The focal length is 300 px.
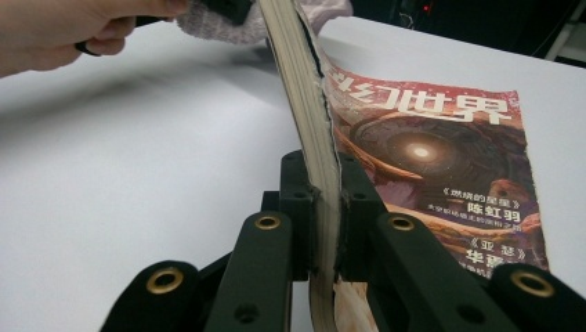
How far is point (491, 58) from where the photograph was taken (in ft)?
1.15

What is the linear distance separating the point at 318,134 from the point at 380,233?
2.9 centimetres

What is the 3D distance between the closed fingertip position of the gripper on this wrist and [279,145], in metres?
0.12

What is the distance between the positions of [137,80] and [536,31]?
68.09 inches

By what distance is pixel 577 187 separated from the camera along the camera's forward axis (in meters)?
0.20

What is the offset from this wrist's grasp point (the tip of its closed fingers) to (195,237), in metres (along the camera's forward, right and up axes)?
(0.055, -0.063, -0.033)

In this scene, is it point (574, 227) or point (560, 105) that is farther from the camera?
point (560, 105)

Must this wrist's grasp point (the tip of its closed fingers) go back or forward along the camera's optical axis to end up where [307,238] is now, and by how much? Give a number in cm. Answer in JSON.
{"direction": "back", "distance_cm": 3.4}

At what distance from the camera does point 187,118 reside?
0.26 metres

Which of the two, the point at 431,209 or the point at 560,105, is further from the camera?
the point at 560,105

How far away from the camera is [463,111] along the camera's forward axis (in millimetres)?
256

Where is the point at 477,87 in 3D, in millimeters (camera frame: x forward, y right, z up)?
(295, 183, 77)

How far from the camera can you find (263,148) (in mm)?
225

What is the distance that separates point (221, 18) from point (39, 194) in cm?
19.9

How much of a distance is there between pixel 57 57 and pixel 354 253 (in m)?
0.27

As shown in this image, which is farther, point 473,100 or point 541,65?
point 541,65

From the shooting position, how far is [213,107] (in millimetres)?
269

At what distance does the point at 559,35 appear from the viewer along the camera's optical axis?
4.409 ft

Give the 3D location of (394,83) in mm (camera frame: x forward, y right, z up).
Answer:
(298, 101, 82)

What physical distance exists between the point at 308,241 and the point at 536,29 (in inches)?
70.56

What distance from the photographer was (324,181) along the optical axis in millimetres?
81

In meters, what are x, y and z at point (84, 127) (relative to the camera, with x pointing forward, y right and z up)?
(0.247, -0.172, 0.031)

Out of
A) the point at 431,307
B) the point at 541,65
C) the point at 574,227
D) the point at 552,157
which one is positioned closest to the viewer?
the point at 431,307

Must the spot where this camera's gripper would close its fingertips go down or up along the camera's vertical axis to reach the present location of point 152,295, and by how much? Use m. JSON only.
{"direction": "down", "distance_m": 0.017}

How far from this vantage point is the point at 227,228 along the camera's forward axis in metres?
0.17

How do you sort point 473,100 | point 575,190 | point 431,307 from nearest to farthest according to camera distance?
1. point 431,307
2. point 575,190
3. point 473,100

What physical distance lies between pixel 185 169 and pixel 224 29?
0.495ft
